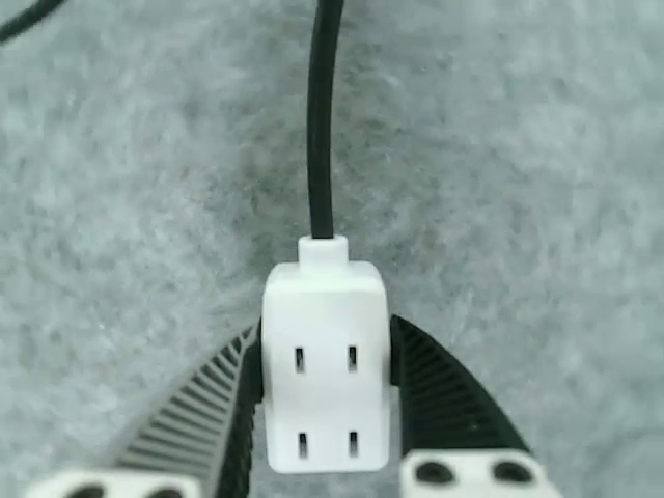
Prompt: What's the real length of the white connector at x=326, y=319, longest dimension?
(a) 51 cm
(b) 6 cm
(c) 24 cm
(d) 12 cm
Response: b

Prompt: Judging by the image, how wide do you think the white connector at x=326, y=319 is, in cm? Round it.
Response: 3 cm

